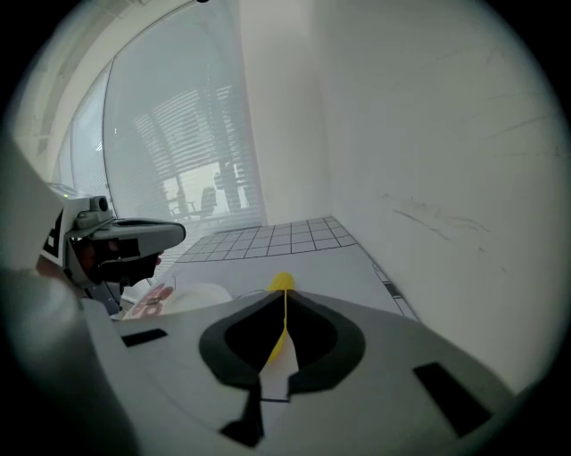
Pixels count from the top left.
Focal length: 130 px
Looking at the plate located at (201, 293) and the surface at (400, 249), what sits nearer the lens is the surface at (400, 249).
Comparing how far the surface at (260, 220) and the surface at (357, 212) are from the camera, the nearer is the surface at (357, 212).
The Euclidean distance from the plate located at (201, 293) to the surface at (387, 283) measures 37.4 cm.
